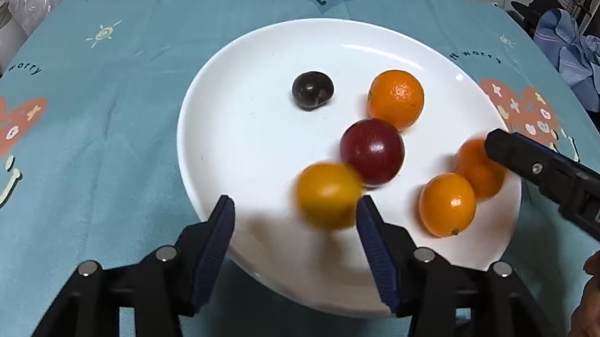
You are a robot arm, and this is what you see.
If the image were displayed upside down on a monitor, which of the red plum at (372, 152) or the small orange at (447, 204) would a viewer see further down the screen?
the red plum
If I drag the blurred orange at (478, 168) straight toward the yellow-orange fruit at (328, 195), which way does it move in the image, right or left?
left
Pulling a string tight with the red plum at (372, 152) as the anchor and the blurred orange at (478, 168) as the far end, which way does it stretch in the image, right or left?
right
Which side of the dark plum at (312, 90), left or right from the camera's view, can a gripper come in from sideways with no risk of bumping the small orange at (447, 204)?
left
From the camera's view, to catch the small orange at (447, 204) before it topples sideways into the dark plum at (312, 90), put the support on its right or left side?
left
